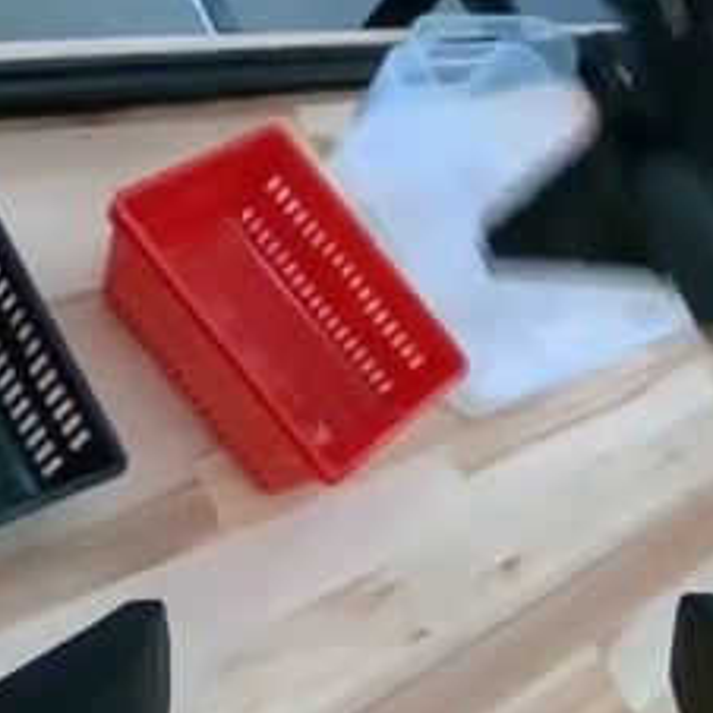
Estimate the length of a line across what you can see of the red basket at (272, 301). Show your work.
Actual span: about 12.1 cm
Opposite edges: (171, 383), (363, 234)
Span in pixels = sqrt((363 - 171)^2 + (383 - 234)^2) = 243 px
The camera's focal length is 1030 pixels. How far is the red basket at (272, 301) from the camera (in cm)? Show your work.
Distance = focal length * actual span / span in pixels = 1030 * 12.1 / 243 = 51.3 cm
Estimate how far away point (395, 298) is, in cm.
50.0
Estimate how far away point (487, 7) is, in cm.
69.3
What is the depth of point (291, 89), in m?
0.603
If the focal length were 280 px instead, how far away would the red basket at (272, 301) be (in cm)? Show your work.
Distance = focal length * actual span / span in pixels = 280 * 12.1 / 243 = 13.9 cm
